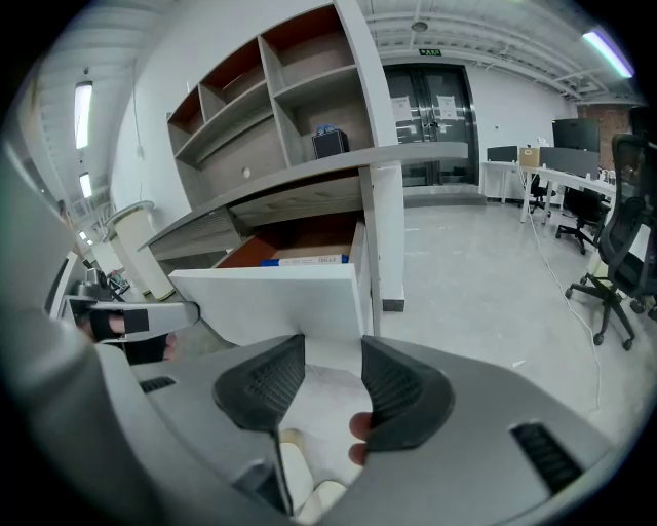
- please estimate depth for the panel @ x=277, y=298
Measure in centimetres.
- 9.9 cm
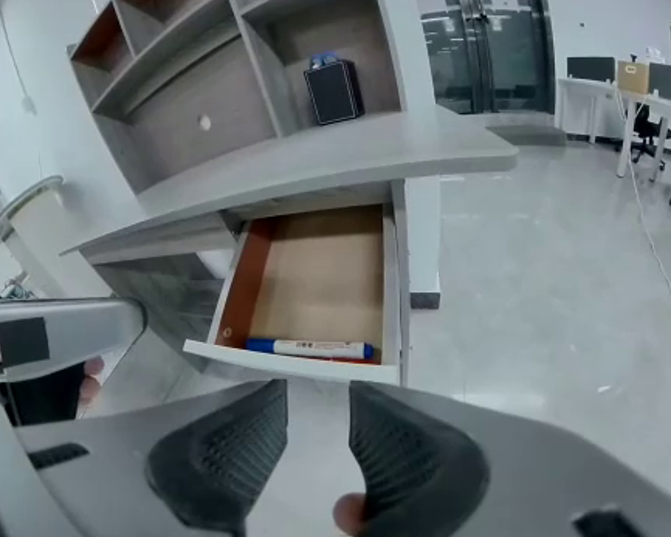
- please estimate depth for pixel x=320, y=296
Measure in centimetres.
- 27.6 cm
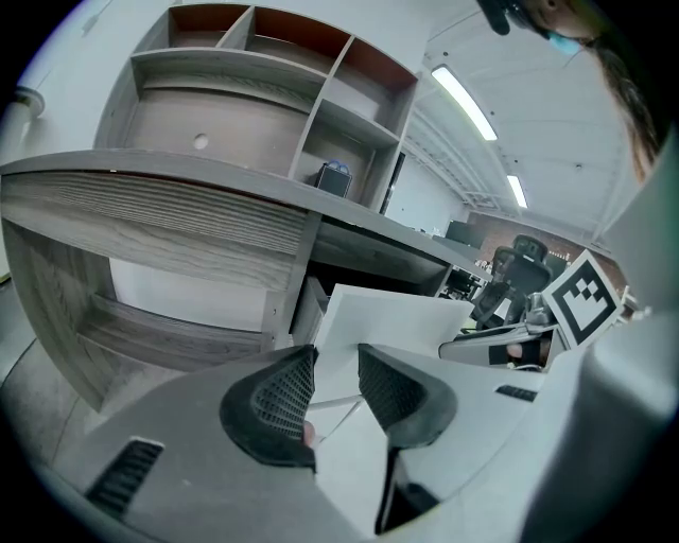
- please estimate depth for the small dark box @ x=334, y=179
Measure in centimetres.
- 40.2 cm
